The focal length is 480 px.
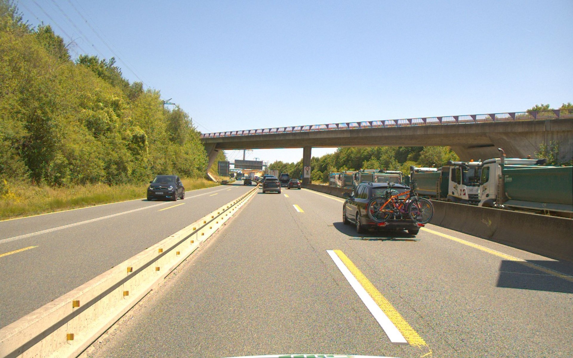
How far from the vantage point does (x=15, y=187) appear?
22.7m

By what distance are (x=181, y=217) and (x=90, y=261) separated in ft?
31.0

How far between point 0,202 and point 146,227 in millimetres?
10397

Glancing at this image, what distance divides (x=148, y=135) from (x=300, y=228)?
3790cm

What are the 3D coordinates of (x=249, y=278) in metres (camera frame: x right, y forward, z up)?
(-0.63, 7.38, -1.49)

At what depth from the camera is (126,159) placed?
38526mm

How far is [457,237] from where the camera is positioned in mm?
12974

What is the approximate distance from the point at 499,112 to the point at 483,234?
1876 inches

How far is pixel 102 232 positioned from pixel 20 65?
2898 centimetres

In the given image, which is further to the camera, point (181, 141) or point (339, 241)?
point (181, 141)

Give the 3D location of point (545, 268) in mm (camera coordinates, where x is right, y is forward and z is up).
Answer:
(4538, 8609, -1565)

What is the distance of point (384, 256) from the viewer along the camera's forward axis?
9564 millimetres

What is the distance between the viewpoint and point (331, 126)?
260ft

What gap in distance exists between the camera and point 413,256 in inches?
383

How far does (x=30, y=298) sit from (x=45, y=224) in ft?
33.4

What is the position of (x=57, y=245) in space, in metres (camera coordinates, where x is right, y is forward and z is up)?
(-5.14, 10.61, -1.46)

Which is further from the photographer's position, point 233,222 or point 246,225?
point 233,222

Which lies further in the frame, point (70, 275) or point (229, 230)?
point (229, 230)

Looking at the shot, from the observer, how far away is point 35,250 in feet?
32.4

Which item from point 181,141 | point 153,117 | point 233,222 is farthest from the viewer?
point 181,141

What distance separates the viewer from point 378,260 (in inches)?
359

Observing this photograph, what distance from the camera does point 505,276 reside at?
7.83 metres

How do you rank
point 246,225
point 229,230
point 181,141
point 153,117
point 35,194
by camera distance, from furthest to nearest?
point 181,141 > point 153,117 > point 35,194 > point 246,225 > point 229,230
